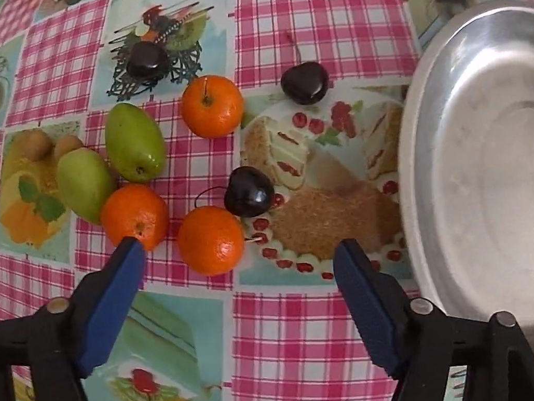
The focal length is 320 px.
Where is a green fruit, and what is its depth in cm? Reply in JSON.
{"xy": [136, 147], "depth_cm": 17.9}
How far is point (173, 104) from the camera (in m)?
0.21
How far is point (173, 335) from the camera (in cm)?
17.6
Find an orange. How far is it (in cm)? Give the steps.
Pixel: (210, 236)
Opposite edges: (178, 247), (243, 234)
Apparent size = sqrt((243 - 178)^2 + (247 - 234)^2) = 66 px
Physical size: about 3.5 cm
Depth = focal length * physical size / apparent size = 320 * 3.5 / 66 = 17.0 cm
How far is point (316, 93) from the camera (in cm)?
17.0
